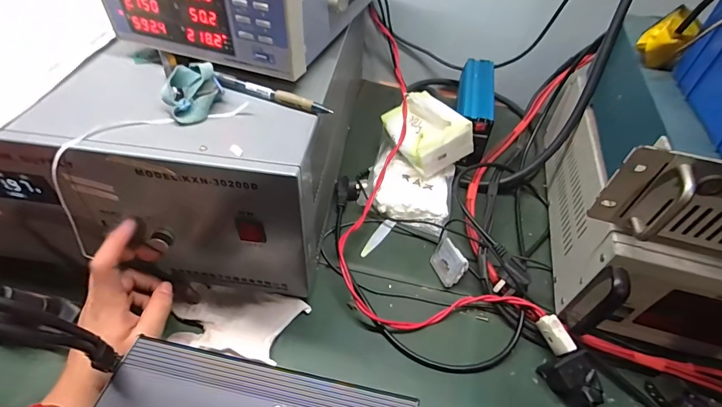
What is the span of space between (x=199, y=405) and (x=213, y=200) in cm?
23.2

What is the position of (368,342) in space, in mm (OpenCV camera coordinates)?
(9, 159, 419)

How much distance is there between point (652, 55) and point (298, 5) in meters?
0.37

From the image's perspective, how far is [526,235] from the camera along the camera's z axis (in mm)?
536

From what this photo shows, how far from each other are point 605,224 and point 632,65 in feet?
0.63

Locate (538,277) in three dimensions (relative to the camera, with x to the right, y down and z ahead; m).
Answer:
(0.240, 0.100, 0.496)

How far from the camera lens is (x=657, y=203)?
1.048ft

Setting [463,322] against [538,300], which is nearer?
[463,322]

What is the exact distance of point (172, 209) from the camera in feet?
1.41

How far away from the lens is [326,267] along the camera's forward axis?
484 mm

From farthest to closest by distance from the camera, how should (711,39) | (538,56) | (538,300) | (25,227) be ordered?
(538,56) > (538,300) > (25,227) > (711,39)

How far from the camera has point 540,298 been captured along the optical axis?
48.5 cm

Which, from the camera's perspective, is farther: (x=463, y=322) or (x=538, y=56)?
(x=538, y=56)

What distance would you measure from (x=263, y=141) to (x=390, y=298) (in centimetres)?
24.9

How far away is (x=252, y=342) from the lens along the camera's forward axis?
397mm

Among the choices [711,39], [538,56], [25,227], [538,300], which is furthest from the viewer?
[538,56]

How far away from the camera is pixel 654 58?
38.9 cm

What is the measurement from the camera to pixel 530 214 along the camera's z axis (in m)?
0.56

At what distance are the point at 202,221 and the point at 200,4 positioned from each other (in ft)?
0.77

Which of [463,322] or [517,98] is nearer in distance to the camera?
[463,322]

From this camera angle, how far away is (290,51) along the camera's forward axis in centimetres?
33.5

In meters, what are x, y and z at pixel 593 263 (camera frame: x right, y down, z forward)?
(0.242, 0.063, 0.382)

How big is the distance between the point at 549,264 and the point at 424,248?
6.70 inches
